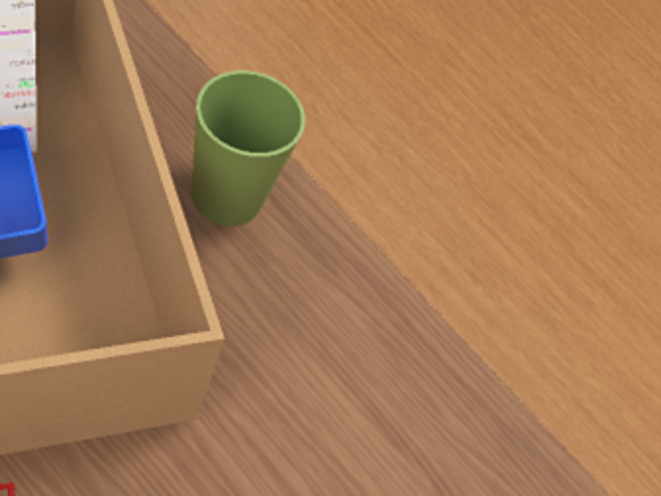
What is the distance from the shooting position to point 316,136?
249.1 cm

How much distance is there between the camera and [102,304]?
1.073m

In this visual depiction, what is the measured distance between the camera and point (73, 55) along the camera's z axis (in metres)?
1.214

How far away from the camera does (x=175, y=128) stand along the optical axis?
119.7cm
